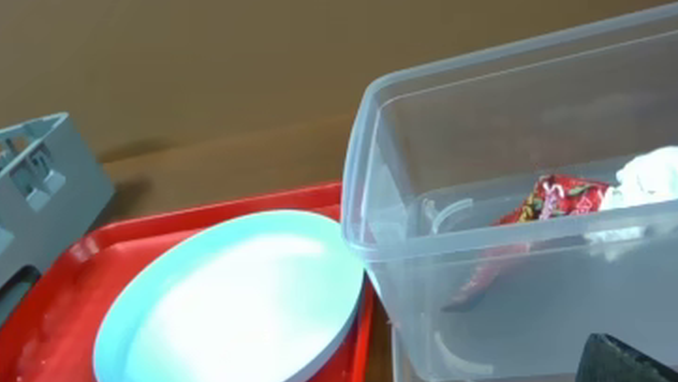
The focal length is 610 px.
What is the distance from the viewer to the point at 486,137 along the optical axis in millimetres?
412

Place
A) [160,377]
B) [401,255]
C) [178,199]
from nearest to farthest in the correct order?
[401,255] → [160,377] → [178,199]

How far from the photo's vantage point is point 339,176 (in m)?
0.524

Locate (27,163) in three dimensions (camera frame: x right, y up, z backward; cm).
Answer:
(-28.4, 2.4, -52.8)

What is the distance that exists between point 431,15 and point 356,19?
0.071 metres

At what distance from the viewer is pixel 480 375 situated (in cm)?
30.6

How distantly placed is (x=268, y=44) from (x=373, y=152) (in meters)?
0.312

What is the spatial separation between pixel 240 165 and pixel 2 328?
10.08 inches

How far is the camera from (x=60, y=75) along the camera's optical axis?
0.675 m

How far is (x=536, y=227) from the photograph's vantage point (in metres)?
0.239

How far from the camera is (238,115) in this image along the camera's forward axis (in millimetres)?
664

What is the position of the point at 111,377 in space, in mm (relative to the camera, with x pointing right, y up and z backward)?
(-141, -115, -374)

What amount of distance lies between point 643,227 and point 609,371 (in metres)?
0.156

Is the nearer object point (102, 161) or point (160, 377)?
point (160, 377)

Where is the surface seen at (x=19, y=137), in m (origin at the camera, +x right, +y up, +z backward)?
(-0.337, 0.056, -0.611)

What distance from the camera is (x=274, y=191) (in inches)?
21.16

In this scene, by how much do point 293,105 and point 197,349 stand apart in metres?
0.325

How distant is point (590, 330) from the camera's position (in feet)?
0.908

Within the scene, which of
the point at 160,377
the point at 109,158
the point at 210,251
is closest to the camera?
the point at 160,377

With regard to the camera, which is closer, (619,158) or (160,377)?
(160,377)

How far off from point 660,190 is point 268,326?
0.776 feet

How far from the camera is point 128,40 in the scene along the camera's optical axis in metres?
0.634

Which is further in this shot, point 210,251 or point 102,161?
point 102,161
